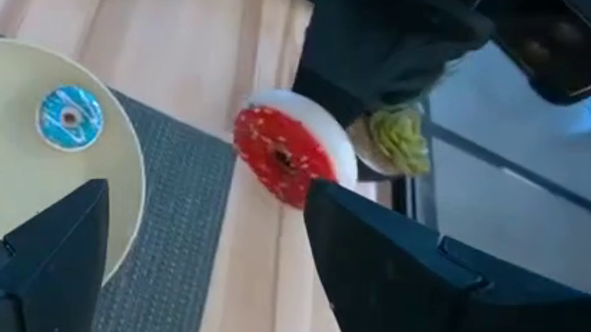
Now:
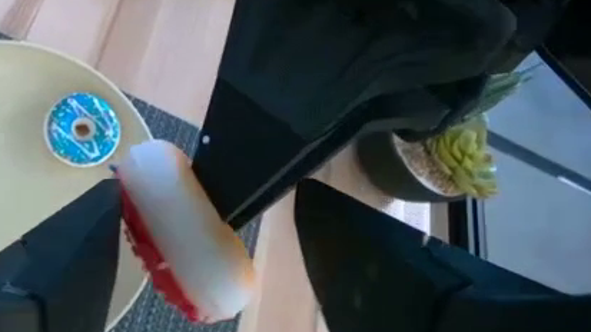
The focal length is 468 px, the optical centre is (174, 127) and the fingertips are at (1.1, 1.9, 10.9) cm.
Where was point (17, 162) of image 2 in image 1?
[13, 148]
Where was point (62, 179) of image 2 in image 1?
[52, 162]
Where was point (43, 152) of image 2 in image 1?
[35, 138]
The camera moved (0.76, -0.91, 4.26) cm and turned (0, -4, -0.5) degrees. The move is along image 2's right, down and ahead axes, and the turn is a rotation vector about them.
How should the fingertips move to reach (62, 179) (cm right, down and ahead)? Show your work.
Same point in image 1: (52, 162)
Lens distortion: small
Corrected for the turn = (52, 162) rotated by (0, 4, 0.5) degrees = (86, 161)
Disparity in x = 86 - 62 = 24 px
Pixels from centre = 86 - 174 = -88 px
Depth = (focal length · move right - pixels from centre · move ahead) / disparity = (468 · 0.76 - (-88) · 4.26) / 24 = (355.68 - (-374.88)) / 24 = 730.56 / 24 = 30.4 cm
Right of the camera = (x - centre x) · depth / focal length = (62 - 174) · 30.4 / 468 = -7.3 cm
Down from the camera = (y - centre y) · depth / focal length = (179 - 127) · 30.4 / 468 = 3.4 cm
Offset = (right, down, depth) - fingertips = (-7.3, 3.4, 30.4) - (1.1, 1.9, 10.9) = (-8.4, 1.5, 19.5) cm
Between the fingers? no
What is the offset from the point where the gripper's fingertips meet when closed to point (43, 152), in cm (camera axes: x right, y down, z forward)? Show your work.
Same point in image 1: (35, 138)
Lens distortion: small
Corrected for the turn = (35, 138) rotated by (0, 4, 0.5) degrees = (70, 137)
Disparity in x = 70 - 43 = 27 px
Pixels from centre = 70 - 174 = -104 px
Depth = (focal length · move right - pixels from centre · move ahead) / disparity = (468 · 0.76 - (-104) · 4.26) / 27 = (355.68 - (-443.04)) / 27 = 798.72 / 27 = 29.6 cm
Right of the camera = (x - centre x) · depth / focal length = (43 - 174) · 29.6 / 468 = -8.3 cm
Down from the camera = (y - centre y) · depth / focal length = (152 - 127) · 29.6 / 468 = 1.6 cm
Offset = (right, down, depth) - fingertips = (-8.3, 1.6, 29.6) - (1.1, 1.9, 10.9) = (-9.4, -0.3, 18.7) cm
Between the fingers? no
